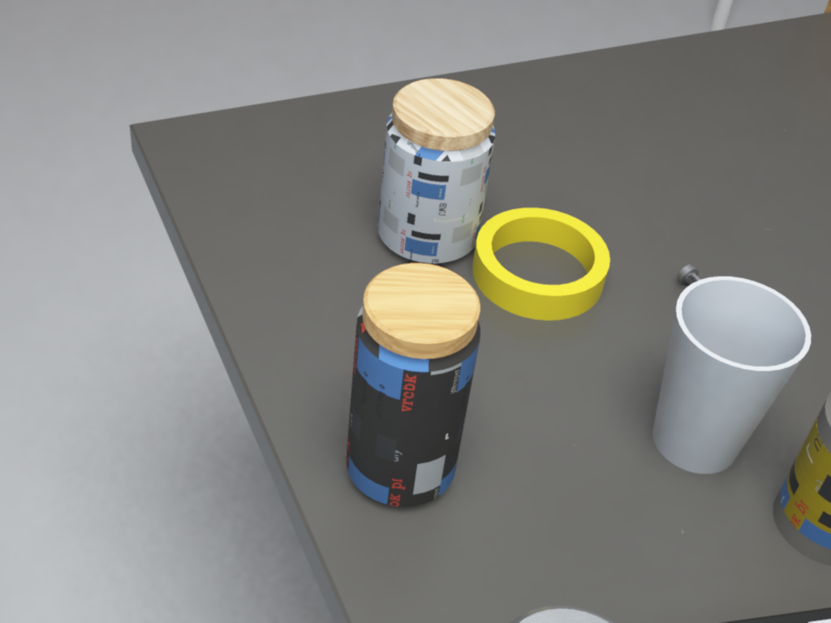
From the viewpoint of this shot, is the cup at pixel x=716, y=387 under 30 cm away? nope
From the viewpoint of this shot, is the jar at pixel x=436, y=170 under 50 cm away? nope
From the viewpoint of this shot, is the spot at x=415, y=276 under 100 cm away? yep
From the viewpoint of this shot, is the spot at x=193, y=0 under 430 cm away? yep
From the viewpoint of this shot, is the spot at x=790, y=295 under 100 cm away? yep
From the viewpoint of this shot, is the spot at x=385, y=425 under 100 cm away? yep
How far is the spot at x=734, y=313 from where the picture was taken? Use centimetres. 69.5
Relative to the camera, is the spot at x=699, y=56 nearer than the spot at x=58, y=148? yep
